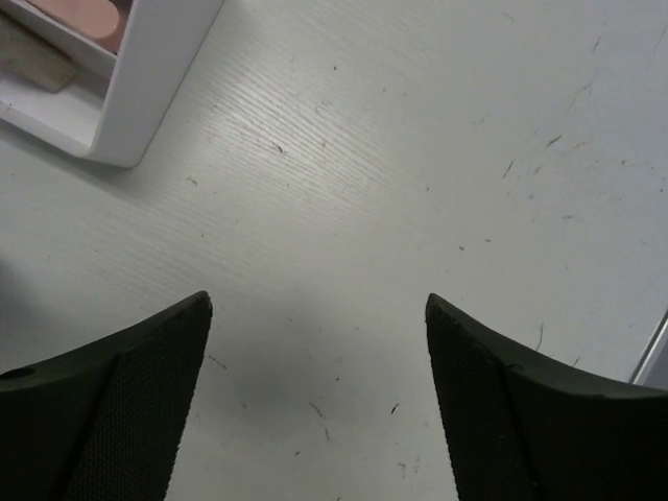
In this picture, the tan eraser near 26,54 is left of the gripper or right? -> left
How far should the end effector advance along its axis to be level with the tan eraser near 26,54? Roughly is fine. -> 14 centimeters more.
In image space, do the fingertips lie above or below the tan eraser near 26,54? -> The fingertips appear below the tan eraser near 26,54 in the picture.
